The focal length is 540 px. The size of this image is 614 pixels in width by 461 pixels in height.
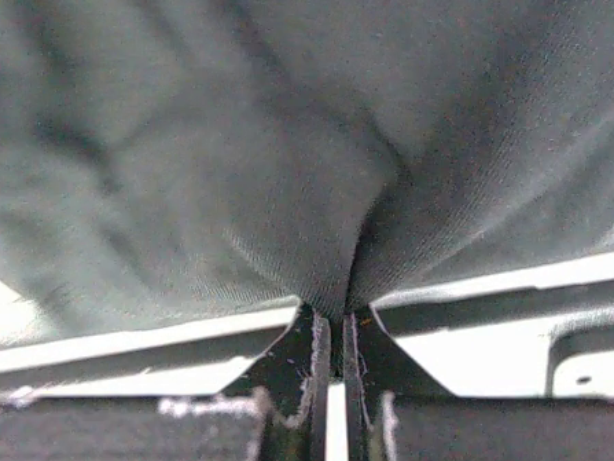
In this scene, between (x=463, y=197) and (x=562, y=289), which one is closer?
(x=463, y=197)

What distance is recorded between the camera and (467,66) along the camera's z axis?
119 millimetres

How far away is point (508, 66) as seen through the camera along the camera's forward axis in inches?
4.59

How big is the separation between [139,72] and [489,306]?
0.416 feet

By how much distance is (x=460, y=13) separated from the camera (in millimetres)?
112

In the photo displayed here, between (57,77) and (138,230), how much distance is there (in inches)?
1.75

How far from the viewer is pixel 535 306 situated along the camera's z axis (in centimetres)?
17.2

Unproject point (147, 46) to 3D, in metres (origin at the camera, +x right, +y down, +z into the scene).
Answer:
(-0.036, -0.042, 0.124)

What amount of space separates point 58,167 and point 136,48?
41 millimetres

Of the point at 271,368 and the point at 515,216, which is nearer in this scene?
the point at 271,368

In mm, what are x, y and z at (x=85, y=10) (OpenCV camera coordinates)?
(-48, -48, 120)

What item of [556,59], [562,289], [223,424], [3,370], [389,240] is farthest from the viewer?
[3,370]

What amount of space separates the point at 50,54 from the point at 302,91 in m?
0.06

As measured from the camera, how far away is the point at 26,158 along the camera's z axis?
14.3cm

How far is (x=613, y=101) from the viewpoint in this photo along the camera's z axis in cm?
11.7

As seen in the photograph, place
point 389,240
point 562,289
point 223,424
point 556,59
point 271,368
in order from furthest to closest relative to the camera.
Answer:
1. point 562,289
2. point 389,240
3. point 556,59
4. point 271,368
5. point 223,424

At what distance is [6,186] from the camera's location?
0.485 feet

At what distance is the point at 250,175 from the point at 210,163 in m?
0.01

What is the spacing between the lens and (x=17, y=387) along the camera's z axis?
0.679 ft

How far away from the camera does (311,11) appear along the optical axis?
0.12 metres

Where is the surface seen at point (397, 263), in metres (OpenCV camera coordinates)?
(0.024, 0.009, 0.139)

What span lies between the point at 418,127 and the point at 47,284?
0.398ft
